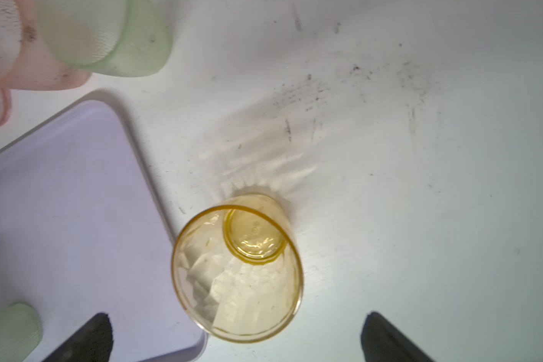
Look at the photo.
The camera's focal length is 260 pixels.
Lateral offset direction of the tray at (61, 192) relative to the TCP: left or right?
1: left 2: right
Answer: 1
Teleop check — nudging the hand 3 inches forward, would it still be short of the tray at (61, 192)?
1: Yes 2: No
Answer: 1
